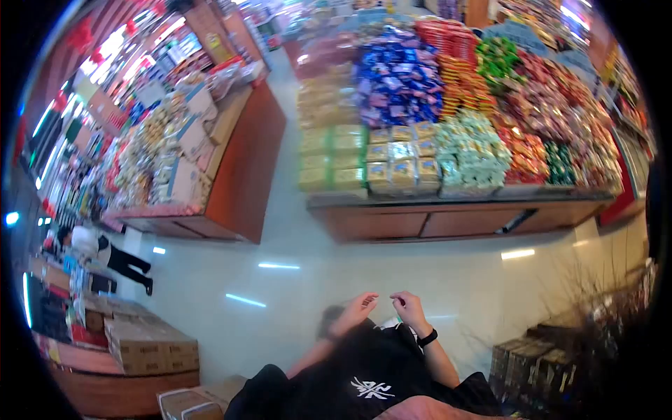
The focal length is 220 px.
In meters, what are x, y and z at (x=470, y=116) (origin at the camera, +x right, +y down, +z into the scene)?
(0.537, -0.375, 0.678)

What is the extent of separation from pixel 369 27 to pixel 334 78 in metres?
0.399

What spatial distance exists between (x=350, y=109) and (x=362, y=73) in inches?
6.66

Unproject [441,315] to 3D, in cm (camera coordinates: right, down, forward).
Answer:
(100.5, 100.4, 169.4)

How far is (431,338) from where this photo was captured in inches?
17.79

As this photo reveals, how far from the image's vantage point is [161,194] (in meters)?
1.051

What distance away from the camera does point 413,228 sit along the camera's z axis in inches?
48.59

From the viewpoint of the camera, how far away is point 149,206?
1.198 metres

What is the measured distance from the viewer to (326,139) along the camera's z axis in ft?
2.654

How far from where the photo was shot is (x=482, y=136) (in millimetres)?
635

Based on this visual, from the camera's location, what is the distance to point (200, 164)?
116.9cm

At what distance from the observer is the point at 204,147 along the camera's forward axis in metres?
1.186

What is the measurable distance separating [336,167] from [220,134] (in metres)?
1.074

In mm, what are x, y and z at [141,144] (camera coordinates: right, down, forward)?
(-1347, -458, 975)

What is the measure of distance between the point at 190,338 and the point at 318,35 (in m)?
2.847

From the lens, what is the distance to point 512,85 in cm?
64.6
